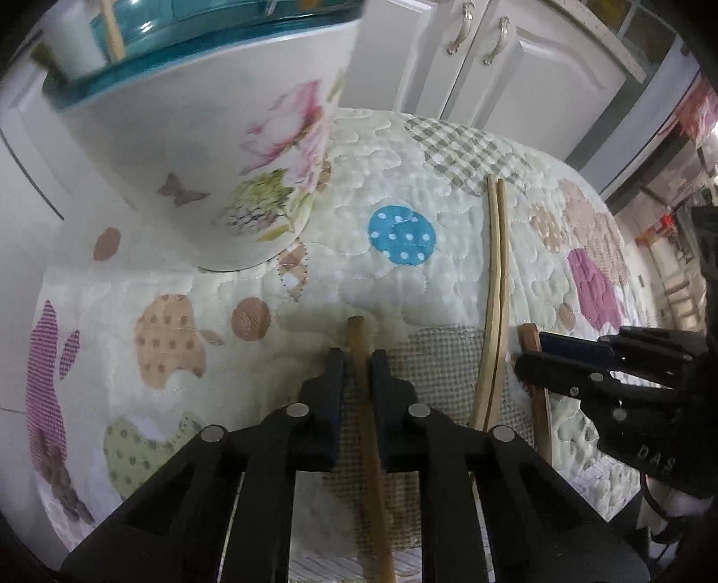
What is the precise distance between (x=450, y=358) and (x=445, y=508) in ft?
0.309

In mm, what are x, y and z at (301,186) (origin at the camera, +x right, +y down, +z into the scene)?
(-22, -44, 106)

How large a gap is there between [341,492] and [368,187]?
17.1 cm

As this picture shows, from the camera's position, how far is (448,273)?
0.152 m

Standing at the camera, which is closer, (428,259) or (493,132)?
(428,259)

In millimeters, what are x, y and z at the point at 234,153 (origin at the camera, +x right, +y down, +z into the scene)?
(-33, -38, 64)

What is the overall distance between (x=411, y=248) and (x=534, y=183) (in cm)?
16.7

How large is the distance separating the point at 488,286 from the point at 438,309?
0.040 m

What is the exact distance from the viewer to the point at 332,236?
15.0 centimetres

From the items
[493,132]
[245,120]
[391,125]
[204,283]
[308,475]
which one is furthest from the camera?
[493,132]

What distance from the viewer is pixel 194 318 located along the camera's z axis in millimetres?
121

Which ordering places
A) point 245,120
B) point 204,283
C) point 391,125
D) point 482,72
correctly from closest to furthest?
point 245,120 < point 204,283 < point 391,125 < point 482,72

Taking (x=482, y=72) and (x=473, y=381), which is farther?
(x=482, y=72)

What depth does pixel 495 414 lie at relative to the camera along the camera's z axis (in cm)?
12.1

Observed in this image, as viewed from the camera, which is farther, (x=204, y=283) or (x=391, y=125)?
(x=391, y=125)

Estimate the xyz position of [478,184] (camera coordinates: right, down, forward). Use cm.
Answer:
(9.5, -8.5, 18.8)

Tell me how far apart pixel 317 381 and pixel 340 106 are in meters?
0.451

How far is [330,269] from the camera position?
0.142 meters

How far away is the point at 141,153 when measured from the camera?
0.049 m

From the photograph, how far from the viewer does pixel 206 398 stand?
10.8 centimetres

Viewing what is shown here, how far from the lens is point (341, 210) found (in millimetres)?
158

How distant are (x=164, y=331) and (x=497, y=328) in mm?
180

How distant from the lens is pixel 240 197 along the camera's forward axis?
83 millimetres
